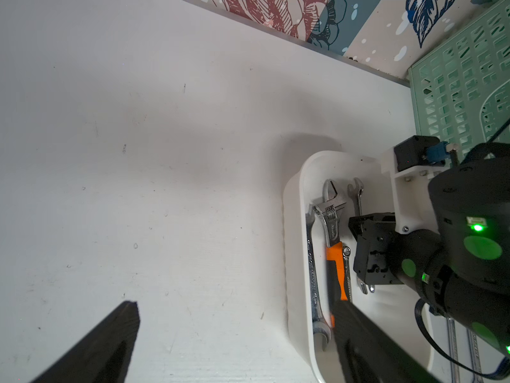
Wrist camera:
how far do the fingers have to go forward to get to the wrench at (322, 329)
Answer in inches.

about 4.2 in

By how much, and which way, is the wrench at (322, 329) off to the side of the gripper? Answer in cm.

right: 11.0 cm

